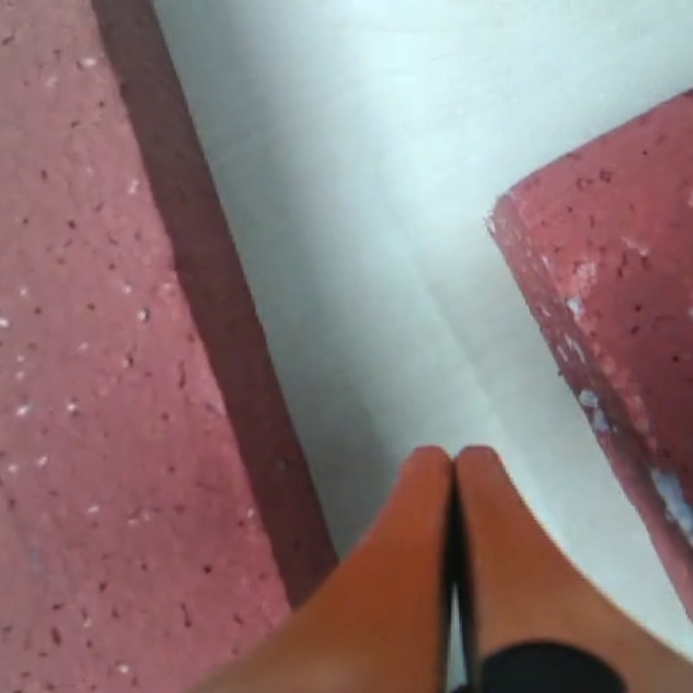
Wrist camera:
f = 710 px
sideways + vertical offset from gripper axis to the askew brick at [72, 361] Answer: Left 6.3 cm, up 2.3 cm.
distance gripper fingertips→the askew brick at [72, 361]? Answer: 6.8 cm.
